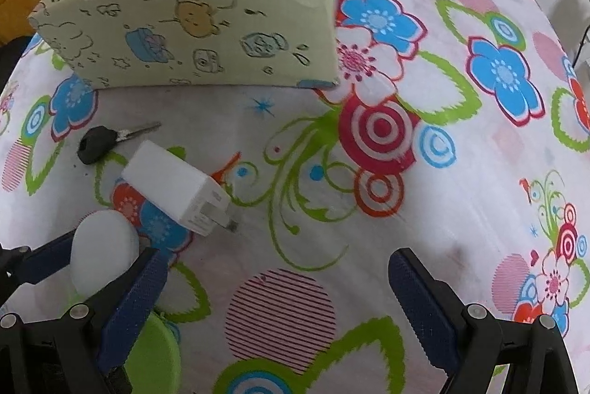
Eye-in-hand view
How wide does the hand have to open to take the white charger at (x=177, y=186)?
2.5 centimetres.

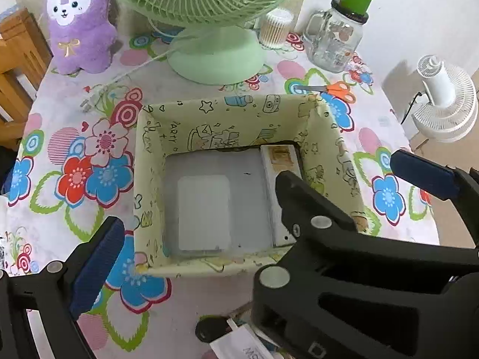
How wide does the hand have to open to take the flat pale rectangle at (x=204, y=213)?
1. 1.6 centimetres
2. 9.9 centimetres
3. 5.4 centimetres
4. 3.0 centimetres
3.

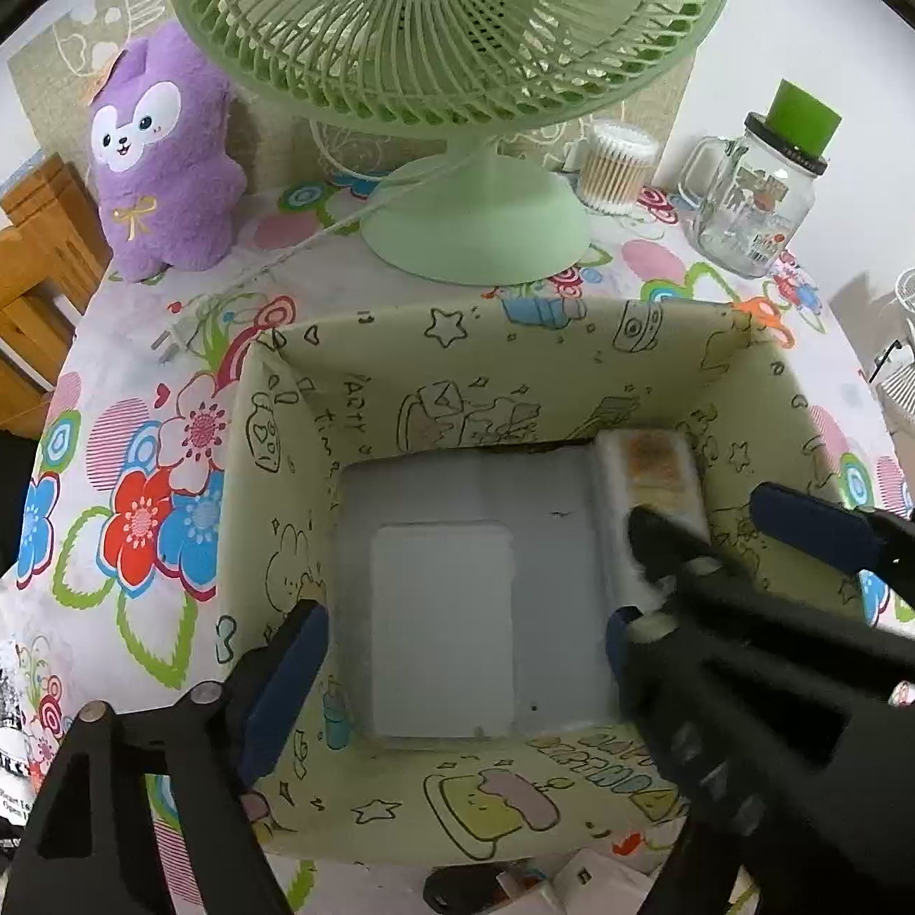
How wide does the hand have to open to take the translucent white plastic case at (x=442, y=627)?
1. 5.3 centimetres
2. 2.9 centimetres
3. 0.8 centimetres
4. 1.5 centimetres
1.

